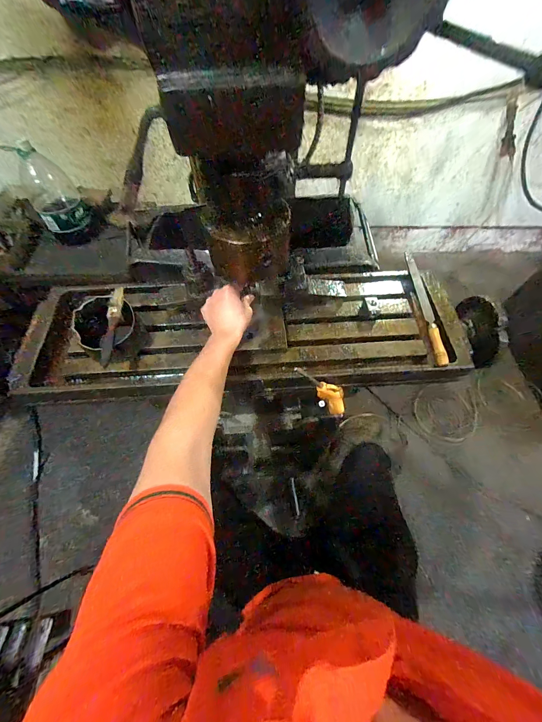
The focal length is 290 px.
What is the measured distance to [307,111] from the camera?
767 millimetres

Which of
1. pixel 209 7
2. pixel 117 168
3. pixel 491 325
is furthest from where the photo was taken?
pixel 117 168

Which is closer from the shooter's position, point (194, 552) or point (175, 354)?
point (194, 552)

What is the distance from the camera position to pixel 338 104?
1263 millimetres

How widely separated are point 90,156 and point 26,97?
290mm

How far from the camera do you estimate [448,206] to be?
170.6 centimetres

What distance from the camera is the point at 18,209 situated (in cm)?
133.5

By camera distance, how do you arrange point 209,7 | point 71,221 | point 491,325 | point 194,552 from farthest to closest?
1. point 71,221
2. point 491,325
3. point 209,7
4. point 194,552

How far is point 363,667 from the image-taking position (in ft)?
0.520

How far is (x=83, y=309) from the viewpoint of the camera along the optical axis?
523 millimetres

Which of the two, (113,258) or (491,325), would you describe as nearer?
(491,325)

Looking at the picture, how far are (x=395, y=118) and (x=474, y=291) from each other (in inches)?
52.99

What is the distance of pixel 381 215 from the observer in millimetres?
1732

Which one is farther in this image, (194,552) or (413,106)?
(413,106)

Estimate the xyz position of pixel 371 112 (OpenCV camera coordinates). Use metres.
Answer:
(0.440, -1.088, 1.287)

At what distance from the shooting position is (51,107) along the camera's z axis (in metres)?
1.286

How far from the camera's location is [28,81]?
1219 millimetres

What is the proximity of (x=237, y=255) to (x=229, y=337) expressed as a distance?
165mm

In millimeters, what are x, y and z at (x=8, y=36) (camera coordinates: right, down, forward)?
(-1010, -1245, 1128)

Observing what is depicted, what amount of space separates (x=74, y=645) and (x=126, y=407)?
388mm

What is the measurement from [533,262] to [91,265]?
2.764 meters

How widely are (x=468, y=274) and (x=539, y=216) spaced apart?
46.7 cm

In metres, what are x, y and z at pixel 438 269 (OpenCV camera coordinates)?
(1.147, -0.627, 2.017)
